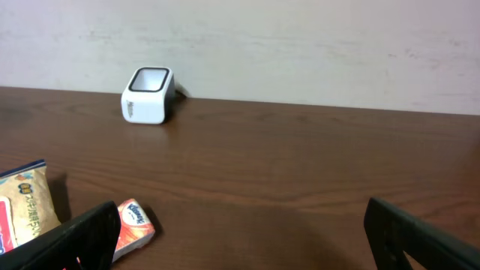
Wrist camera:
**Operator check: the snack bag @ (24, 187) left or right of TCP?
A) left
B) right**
A

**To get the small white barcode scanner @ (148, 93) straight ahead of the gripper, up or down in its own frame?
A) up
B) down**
B

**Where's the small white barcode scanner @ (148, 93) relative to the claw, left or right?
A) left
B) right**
A

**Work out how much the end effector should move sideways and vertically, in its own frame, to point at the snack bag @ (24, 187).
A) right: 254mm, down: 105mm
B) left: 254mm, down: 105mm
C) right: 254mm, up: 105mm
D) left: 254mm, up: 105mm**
B

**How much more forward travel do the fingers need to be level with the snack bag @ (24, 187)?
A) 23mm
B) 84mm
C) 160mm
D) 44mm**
C

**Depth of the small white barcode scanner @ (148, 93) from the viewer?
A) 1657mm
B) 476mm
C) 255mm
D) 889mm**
B

